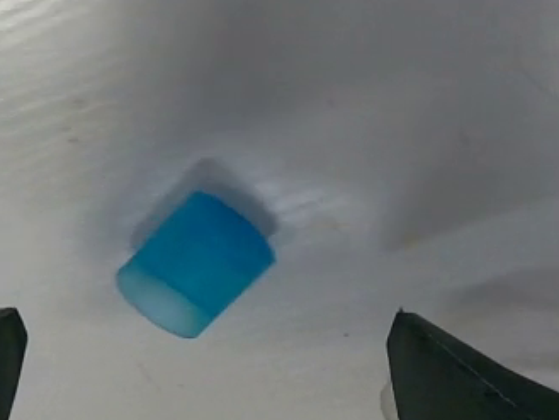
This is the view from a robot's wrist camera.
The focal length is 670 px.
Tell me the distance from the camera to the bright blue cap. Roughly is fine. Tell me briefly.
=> Somewhere near 16 cm.
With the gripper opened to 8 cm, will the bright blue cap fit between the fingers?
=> Yes.
